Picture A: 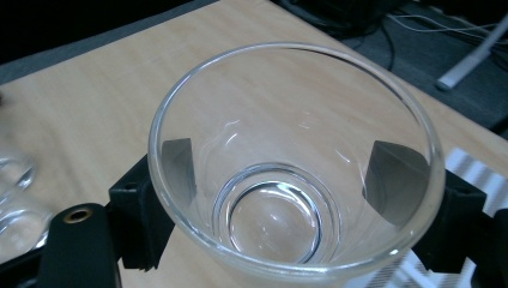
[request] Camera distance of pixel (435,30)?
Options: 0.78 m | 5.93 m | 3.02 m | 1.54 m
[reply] 1.54 m
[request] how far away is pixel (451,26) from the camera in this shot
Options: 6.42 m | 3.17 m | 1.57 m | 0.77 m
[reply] 1.57 m
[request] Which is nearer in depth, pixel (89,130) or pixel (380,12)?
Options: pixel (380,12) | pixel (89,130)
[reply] pixel (89,130)
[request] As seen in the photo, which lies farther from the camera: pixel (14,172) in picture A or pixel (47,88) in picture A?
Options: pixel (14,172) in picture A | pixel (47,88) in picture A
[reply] pixel (47,88) in picture A
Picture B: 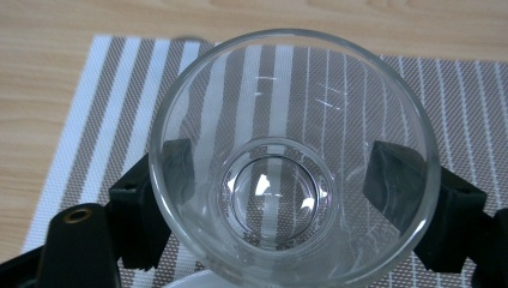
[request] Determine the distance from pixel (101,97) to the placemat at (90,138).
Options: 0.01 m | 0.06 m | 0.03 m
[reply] 0.03 m
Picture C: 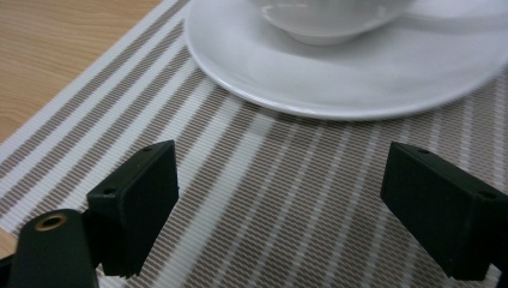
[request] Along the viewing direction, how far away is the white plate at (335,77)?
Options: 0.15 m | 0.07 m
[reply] 0.15 m
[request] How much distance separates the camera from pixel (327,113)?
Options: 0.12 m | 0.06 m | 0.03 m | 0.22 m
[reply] 0.12 m
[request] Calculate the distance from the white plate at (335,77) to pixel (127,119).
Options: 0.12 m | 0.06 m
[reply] 0.12 m
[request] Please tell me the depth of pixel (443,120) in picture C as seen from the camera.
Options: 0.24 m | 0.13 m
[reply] 0.13 m
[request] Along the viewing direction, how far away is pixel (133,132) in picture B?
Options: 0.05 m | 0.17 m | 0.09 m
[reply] 0.17 m
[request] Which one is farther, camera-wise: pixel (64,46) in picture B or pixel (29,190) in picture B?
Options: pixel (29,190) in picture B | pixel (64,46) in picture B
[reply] pixel (64,46) in picture B
